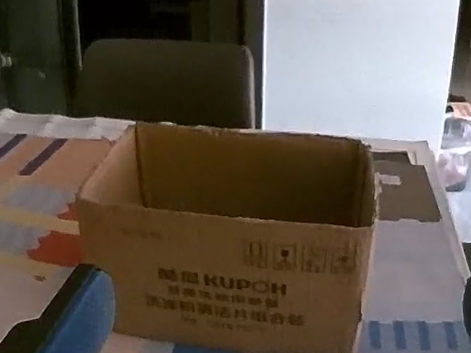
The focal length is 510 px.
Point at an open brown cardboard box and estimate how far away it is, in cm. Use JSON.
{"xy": [231, 259], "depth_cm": 37.1}
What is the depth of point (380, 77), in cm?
159.3
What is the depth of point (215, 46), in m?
0.990
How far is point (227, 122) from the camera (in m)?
0.973
